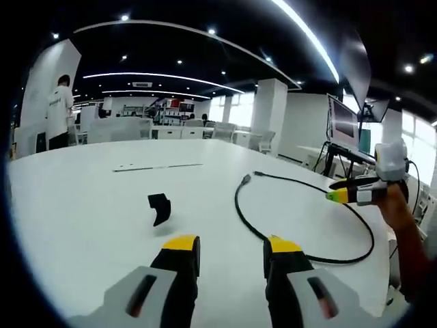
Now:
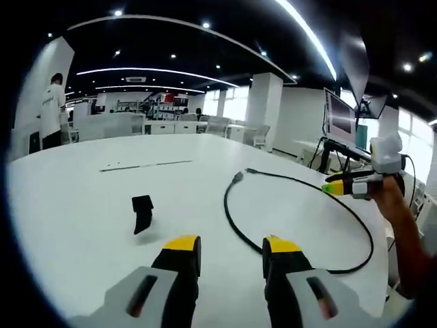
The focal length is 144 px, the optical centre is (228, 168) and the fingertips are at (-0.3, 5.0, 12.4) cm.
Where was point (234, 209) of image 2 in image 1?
[244, 208]
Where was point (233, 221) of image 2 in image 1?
[245, 218]
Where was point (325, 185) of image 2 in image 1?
[330, 192]
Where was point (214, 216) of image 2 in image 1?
[224, 215]
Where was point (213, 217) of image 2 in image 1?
[223, 216]
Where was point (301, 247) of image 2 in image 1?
[301, 247]
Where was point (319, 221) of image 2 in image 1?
[323, 220]
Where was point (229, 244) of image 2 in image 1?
[235, 242]
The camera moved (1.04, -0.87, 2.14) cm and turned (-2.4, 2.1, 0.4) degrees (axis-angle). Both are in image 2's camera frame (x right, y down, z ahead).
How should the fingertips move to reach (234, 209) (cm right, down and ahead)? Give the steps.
Match in image 1: (244, 208)
Lens distortion: small
Corrected for the turn = (244, 208) rotated by (2.4, -2.1, -0.4) degrees = (239, 201)
Shift in y = 201 − 209 = -8 px, too small to triangulate
Depth by eye ≈ 23.4 cm
Right of the camera ≈ 1.0 cm
Down from the camera ≈ 6.9 cm
From the fingertips = (right, down, depth) − fingertips = (1.0, 6.9, 23.4) − (-0.3, 5.0, 12.4) = (1.3, 1.9, 11.0) cm
If I closed now, would that point be between the fingertips? no
